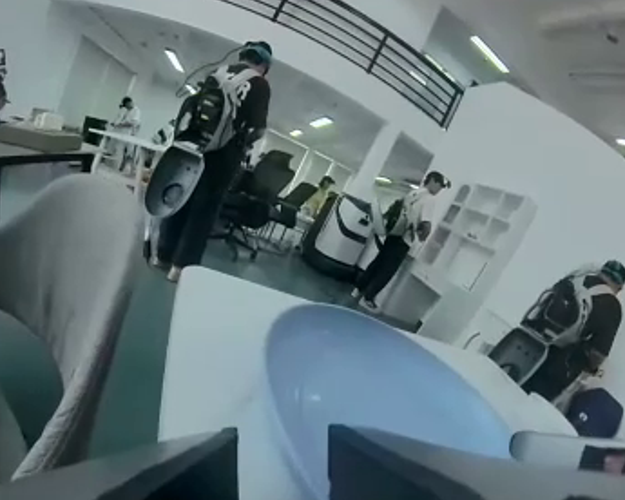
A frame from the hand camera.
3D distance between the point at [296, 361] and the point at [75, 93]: 6.4 m.
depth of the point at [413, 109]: 4.0 m.
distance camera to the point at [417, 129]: 4.1 m.
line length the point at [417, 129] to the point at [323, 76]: 1.6 m.
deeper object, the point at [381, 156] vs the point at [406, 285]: The point at [381, 156].
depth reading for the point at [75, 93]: 3.8 m.
